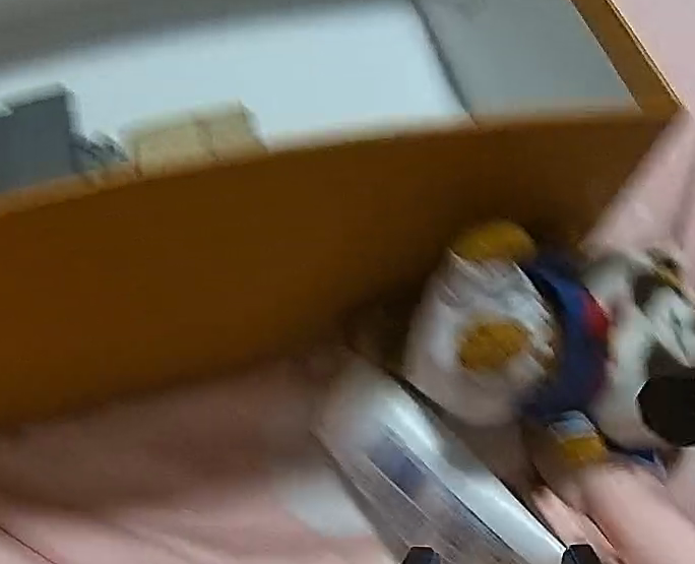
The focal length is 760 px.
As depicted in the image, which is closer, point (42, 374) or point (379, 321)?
point (42, 374)

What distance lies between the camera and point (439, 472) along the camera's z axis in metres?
0.227

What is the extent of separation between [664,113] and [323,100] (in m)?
0.174

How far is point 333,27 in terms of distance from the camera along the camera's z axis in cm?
36.7

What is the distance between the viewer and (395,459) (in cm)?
23.4

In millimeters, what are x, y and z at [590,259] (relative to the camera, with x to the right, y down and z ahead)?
(82, -8, 248)

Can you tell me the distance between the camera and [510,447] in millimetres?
239

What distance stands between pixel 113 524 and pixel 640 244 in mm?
240

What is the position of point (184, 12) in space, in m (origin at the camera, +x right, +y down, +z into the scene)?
(-0.086, -0.135, 0.362)

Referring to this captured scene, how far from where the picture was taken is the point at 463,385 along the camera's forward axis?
0.216m

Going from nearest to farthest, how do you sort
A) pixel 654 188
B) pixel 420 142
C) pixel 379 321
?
1. pixel 420 142
2. pixel 379 321
3. pixel 654 188

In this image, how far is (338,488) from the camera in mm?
256

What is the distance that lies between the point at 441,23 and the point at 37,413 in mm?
254

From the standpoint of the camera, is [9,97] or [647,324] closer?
[647,324]

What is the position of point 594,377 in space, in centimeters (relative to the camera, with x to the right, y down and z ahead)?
(7.6, 2.9, 22.4)

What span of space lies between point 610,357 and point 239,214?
12.2 cm

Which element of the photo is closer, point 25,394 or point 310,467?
point 25,394

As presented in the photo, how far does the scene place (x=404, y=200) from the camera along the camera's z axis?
208 mm

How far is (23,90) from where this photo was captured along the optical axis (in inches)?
12.92

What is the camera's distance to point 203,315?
0.226 metres

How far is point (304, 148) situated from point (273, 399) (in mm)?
118

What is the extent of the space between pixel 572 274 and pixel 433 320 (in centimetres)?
4.9

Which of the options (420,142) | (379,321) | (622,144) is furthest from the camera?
(379,321)
